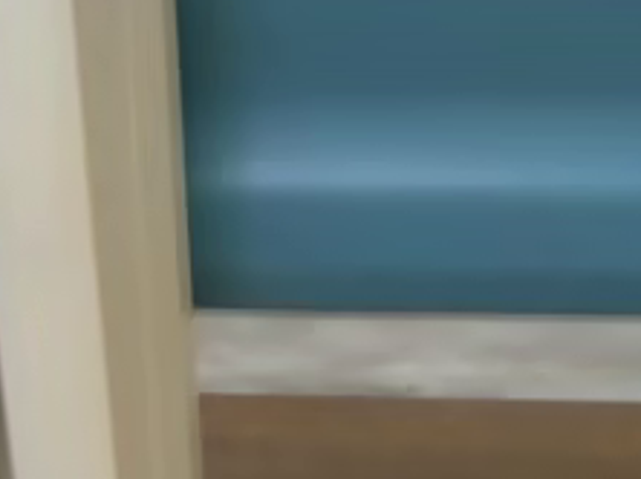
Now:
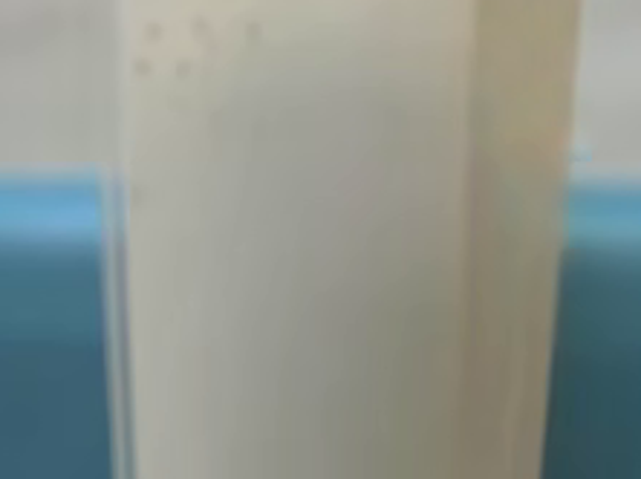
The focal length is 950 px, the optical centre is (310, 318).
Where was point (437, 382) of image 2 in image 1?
out of view
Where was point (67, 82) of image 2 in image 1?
out of view
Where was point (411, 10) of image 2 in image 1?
out of view
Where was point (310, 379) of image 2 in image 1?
out of view
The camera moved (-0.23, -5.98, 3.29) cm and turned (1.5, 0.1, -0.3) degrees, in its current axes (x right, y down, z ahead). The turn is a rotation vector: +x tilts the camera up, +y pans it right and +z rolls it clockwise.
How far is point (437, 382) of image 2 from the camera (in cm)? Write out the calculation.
Same point in image 1: out of view, so can't triangulate
Estimated depth ≈ 5.2 cm
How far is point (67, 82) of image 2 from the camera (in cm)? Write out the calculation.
Same point in image 1: out of view, so can't triangulate
Estimated depth ≈ 37.6 cm
